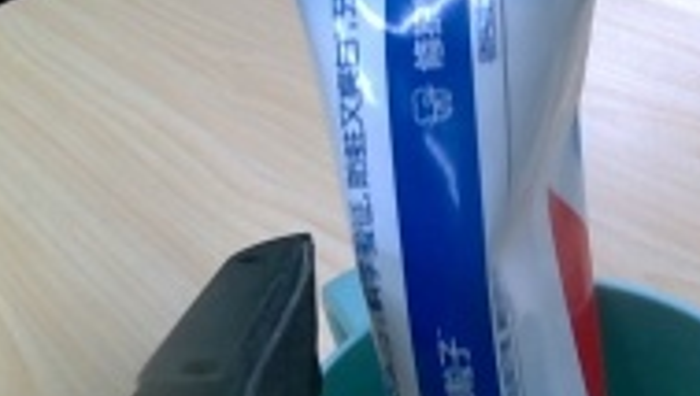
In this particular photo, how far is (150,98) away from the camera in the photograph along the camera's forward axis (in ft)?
1.321

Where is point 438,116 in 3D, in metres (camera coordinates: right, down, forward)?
(0.009, -0.008, 0.081)

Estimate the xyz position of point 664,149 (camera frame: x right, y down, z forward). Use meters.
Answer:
(0.125, -0.019, 0.309)

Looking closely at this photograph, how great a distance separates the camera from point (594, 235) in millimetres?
281

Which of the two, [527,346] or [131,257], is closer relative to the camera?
[527,346]

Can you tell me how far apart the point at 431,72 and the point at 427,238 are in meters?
0.017

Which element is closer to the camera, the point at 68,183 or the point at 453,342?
the point at 453,342

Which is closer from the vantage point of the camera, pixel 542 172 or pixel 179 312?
pixel 542 172

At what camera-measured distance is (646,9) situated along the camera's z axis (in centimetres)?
39.0

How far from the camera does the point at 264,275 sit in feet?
0.306

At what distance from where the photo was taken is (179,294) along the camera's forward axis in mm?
298

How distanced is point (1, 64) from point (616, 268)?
34.3cm

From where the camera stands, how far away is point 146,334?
11.22 inches

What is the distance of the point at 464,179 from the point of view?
0.081 m

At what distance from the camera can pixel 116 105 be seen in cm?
40.4

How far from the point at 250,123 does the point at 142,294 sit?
10.3cm

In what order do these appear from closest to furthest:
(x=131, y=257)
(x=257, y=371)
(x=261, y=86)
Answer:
1. (x=257, y=371)
2. (x=131, y=257)
3. (x=261, y=86)

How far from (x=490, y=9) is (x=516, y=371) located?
3.8 centimetres

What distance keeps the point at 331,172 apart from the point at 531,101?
25.5 centimetres

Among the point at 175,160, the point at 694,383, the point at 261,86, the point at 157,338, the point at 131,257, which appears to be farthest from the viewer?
the point at 261,86

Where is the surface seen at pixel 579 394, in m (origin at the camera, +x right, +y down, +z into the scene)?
(0.026, 0.023, 0.089)

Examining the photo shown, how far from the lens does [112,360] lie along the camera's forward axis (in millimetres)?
279

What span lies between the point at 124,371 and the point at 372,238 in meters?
0.212
